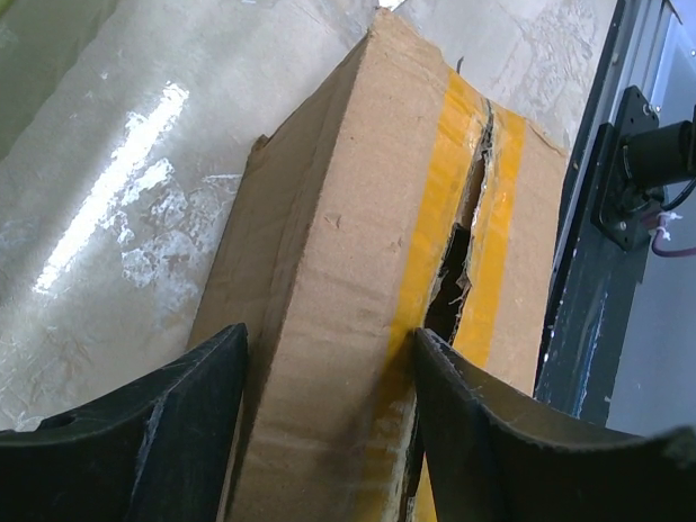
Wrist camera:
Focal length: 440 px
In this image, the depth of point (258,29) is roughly 27.8 cm.
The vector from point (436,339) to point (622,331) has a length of 43.3 cm.
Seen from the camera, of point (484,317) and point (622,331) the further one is point (622,331).
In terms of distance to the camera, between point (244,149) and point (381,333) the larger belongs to point (244,149).
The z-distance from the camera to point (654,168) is 45.9 cm.
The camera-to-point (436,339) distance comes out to 13.0 cm.
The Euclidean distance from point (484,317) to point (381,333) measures 4.8 cm.
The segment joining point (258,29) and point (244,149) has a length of 8.0 cm.
